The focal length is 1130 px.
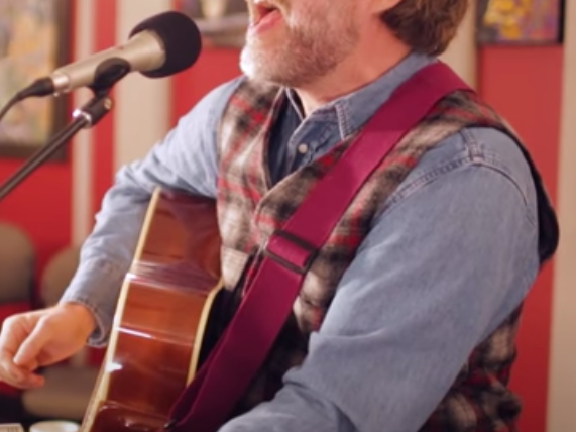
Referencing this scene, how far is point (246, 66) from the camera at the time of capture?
1776mm

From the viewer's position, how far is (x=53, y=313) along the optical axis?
1827 millimetres

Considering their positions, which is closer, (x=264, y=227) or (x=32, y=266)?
(x=264, y=227)

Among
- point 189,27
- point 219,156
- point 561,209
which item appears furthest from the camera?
point 561,209

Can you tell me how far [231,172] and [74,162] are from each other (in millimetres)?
3032

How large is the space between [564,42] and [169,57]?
72.1 inches

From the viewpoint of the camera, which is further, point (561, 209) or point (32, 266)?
point (32, 266)

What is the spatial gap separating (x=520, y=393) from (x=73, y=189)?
224 cm

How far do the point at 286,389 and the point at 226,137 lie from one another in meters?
0.65

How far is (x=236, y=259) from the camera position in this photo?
5.97 ft

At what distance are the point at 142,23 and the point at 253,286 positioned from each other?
409 millimetres

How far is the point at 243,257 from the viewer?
180cm

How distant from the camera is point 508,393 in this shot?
165 centimetres

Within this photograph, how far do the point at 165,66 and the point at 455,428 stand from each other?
2.11ft

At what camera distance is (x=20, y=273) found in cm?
458

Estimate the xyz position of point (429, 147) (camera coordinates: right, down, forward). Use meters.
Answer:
(0.19, -0.09, 1.52)

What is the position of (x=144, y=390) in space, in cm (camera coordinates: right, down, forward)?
(-22, 26, 172)

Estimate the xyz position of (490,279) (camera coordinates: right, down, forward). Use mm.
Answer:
(254, 79, 1439)

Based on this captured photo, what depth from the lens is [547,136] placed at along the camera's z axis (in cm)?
323

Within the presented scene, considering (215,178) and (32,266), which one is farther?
(32,266)

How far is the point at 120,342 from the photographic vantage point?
177 cm

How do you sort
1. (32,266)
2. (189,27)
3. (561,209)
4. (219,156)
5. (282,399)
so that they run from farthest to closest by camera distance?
1. (32,266)
2. (561,209)
3. (219,156)
4. (189,27)
5. (282,399)

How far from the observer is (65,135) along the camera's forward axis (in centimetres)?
146
